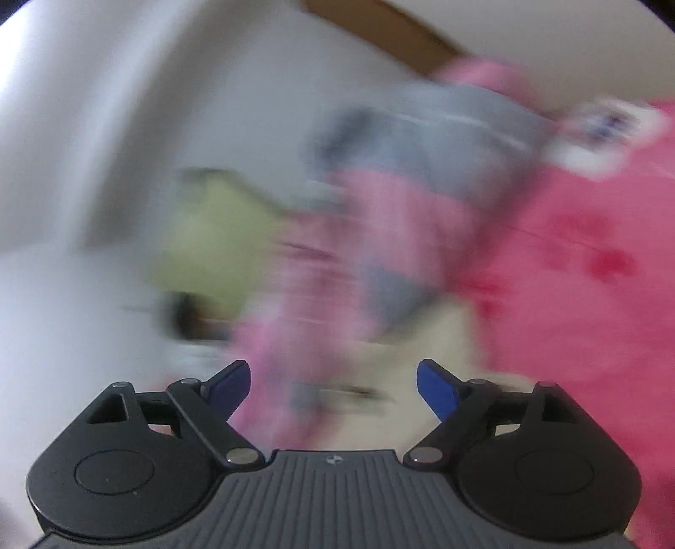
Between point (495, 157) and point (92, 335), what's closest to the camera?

Depth-wise, of point (495, 157) and point (92, 335), the nearer is point (495, 157).

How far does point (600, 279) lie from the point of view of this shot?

The estimated depth of point (600, 279) from the camera is 28.1 cm.

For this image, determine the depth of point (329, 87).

The estimated depth of point (329, 87) from the camera is 228.4 cm.

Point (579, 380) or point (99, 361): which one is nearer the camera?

In the comparison between point (579, 380) and point (99, 361), the closer to the camera is point (579, 380).

